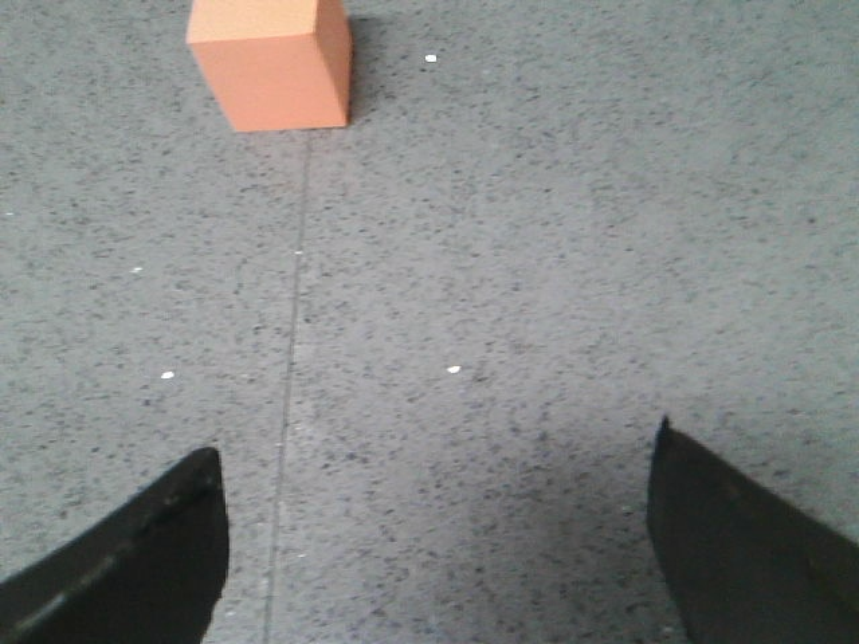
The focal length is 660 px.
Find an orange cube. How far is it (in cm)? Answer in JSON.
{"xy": [273, 57], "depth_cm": 30.3}
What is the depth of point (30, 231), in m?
0.33
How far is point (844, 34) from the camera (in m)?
0.34
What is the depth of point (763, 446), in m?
0.26
